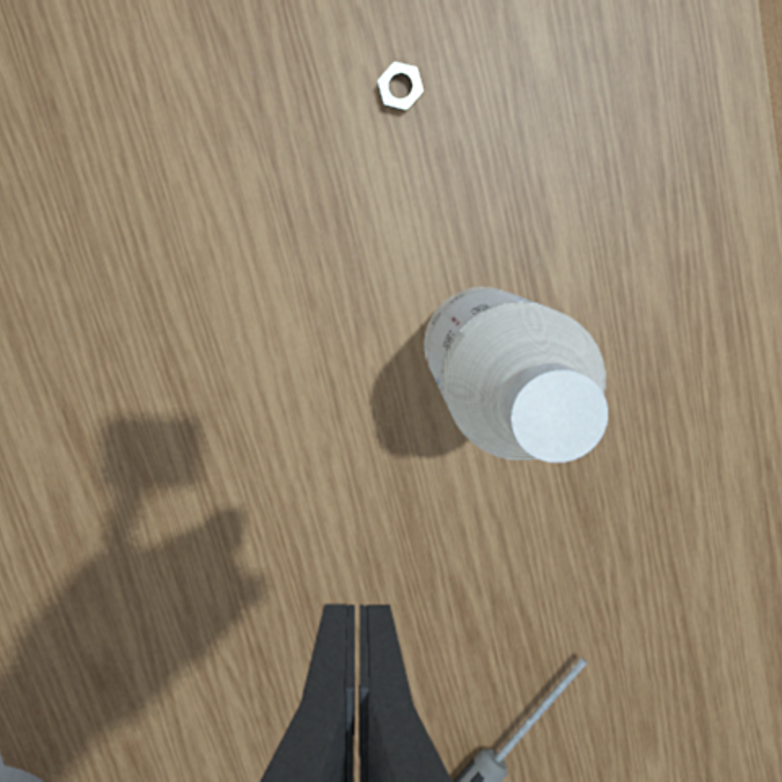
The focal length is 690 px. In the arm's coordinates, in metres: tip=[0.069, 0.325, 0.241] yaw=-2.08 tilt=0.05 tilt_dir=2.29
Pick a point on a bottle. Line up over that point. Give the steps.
Bottle: at (517, 375)
Going straight down, the gripper lands at: (365, 381)
Gap right in the image ~ 0.052 m
Gap up in the image ~ 0.031 m
Image right, in the arm's axes = (cos(yaw), sin(yaw)) = (cos(-2.08), sin(-2.08)) = (-0.487, -0.873)
Image up, in the arm's axes = (-sin(yaw), cos(yaw)) = (0.873, -0.487)
Move = gap right * image right + gap up * image up = 0.052 * (-0.487, -0.873) + 0.031 * (0.873, -0.487) = (0.002, -0.060) m
Goal = tip + move = (0.069, 0.325) + (0.002, -0.060) = (0.071, 0.265) m
Length of the move = sqrt(0.002**2 + (-0.060)**2) = 0.060 m
Lined up before moving (within 0.02 m)? 0.060 >= 0.02, so no
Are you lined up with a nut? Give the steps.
Nut: at (406, 74)
Going straight down, the gripper lands at: (365, 381)
Gap right in the image ~ 0.019 m
Gap up in the image ~ 0.157 m
Image right, in the arm's axes = (cos(yaw), sin(yaw)) = (cos(-2.08), sin(-2.08)) = (-0.487, -0.873)
Image up, in the arm's axes = (-sin(yaw), cos(yaw)) = (0.873, -0.487)
Move = gap right * image right + gap up * image up = 0.019 * (-0.487, -0.873) + 0.157 * (0.873, -0.487) = (0.128, -0.093) m
Goal = tip + move = (0.069, 0.325) + (0.128, -0.093) = (0.197, 0.232) m
Length of the move = sqrt(0.128**2 + (-0.093)**2) = 0.158 m
Lined up (within 0.02 m)? 0.158 >= 0.02, so no
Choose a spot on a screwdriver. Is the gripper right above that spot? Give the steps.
Screwdriver: at (492, 760)
Going straight down, the gripper lands at: (365, 381)
Gap right in the image ~ 0.078 m
Gap up in the image ~ -0.228 m
Image right, in the arm's axes = (cos(yaw), sin(yaw)) = (cos(-2.08), sin(-2.08)) = (-0.487, -0.873)
Image up, in the arm's axes = (-sin(yaw), cos(yaw)) = (0.873, -0.487)
Move = gap right * image right + gap up * image up = 0.078 * (-0.487, -0.873) + (-0.228) * (0.873, -0.487) = (-0.237, 0.043) m
Goal = tip + move = (0.069, 0.325) + (-0.237, 0.043) = (-0.168, 0.368) m
Length of the move = sqrt((-0.237)**2 + 0.043**2) = 0.241 m
Lined up (within 0.02 m)? 0.241 >= 0.02, so no
